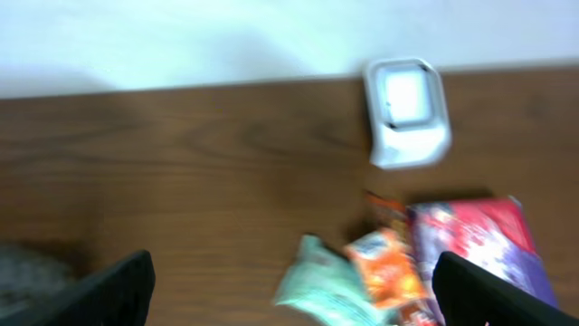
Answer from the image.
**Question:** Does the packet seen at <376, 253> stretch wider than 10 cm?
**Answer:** no

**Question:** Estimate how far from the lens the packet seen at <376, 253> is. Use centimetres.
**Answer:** I'd say 30.9 cm.

